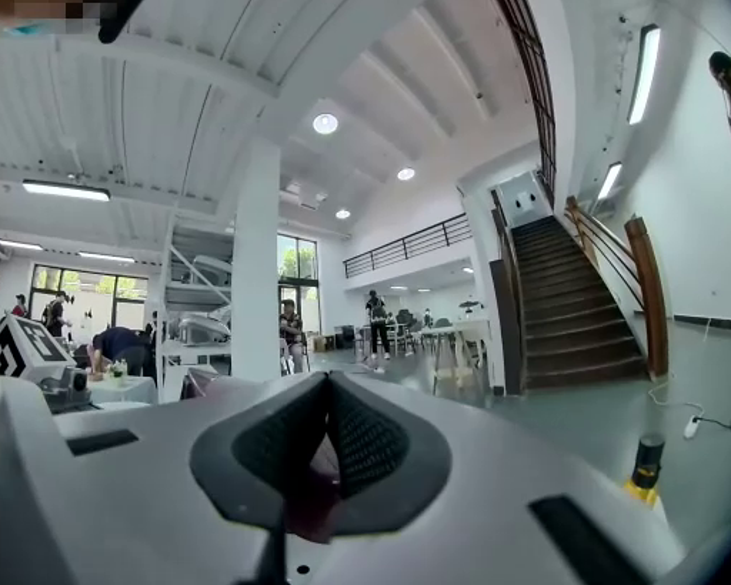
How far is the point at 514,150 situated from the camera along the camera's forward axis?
4854 millimetres

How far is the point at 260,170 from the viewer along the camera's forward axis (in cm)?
134.3

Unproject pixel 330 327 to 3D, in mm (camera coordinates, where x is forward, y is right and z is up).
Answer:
(7816, -1258, -1294)

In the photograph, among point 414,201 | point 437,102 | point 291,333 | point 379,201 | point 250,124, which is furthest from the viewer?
point 379,201

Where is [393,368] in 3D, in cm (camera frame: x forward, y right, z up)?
(405.0, 54.0, -144.1)

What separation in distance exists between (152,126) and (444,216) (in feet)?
23.442

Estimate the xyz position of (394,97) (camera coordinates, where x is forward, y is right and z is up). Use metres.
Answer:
(4.394, 0.955, 5.037)

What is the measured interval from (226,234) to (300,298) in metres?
6.531

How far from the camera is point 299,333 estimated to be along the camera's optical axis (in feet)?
11.245

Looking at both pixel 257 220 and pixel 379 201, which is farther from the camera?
pixel 379 201

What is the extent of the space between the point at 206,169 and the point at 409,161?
7.007m

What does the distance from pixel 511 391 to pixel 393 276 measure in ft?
19.083

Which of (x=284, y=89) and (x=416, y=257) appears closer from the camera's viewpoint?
(x=284, y=89)

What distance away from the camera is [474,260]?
19.213ft

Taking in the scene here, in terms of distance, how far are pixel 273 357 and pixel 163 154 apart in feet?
7.659

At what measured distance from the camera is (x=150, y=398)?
137.5 centimetres

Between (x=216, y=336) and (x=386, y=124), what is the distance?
6727 millimetres

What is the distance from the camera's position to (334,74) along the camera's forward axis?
971mm

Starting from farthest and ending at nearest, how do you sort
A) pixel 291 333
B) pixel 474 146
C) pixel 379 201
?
pixel 379 201, pixel 474 146, pixel 291 333

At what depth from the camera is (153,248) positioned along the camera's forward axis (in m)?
2.986

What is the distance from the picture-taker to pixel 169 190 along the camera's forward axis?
1881 mm

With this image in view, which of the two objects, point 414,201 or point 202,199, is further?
point 414,201

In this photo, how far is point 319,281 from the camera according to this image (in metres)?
8.100
